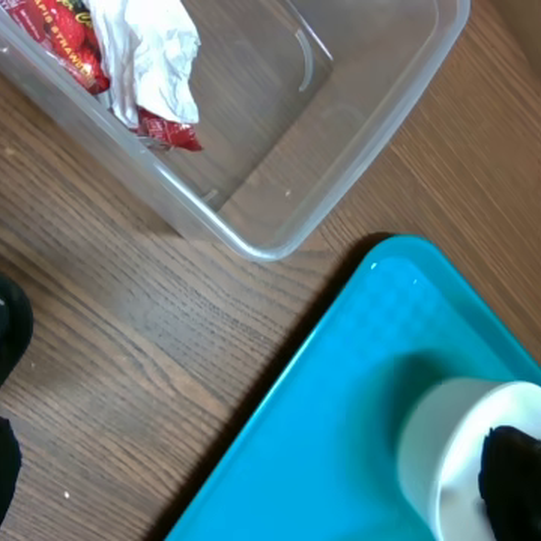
Seen from the wrist camera, the teal tray at pixel (408, 332) is offset from the fingertips by 11.5 centimetres to the right.
The distance from the fingertips to the black tray at pixel (3, 322) is 19.0 centimetres.
Measured sideways from the fingers, the position of the white bowl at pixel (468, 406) is 14.4 centimetres to the right.
Depth-wise, along the approach, the teal tray at pixel (408, 332) lies in front of the fingers by 23.0 centimetres.
The camera is separated from the white bowl by 32.2 centimetres.
